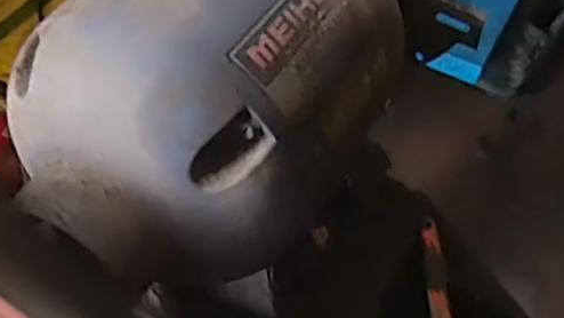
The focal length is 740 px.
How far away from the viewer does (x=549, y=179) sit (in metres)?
0.791

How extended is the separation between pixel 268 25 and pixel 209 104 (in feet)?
0.142

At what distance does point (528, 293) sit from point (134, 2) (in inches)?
23.38

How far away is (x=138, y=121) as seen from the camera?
0.881 feet

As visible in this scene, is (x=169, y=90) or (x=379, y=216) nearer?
(x=169, y=90)

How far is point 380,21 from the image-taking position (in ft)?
1.074

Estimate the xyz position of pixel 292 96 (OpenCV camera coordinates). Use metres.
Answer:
(0.004, -0.024, 0.288)

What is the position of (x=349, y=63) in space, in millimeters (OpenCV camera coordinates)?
(29, -41, 313)

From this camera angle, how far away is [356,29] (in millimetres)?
315

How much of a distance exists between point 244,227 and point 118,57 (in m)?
0.078

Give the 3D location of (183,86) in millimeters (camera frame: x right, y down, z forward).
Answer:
(-35, -26, 266)

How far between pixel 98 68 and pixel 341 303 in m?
0.219

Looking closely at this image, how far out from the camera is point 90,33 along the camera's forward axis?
281 millimetres

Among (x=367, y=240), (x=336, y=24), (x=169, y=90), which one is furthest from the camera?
(x=367, y=240)

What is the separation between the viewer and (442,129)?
0.859 meters

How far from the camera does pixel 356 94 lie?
12.53 inches

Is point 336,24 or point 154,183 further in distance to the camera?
point 336,24

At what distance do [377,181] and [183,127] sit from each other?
0.218 m

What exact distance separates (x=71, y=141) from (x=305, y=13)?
0.341 ft

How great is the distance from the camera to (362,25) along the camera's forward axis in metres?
0.318

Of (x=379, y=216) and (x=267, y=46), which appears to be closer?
(x=267, y=46)

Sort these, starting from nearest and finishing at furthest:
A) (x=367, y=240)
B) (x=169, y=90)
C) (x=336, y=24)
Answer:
(x=169, y=90) < (x=336, y=24) < (x=367, y=240)

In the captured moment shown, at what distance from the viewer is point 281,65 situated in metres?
0.287
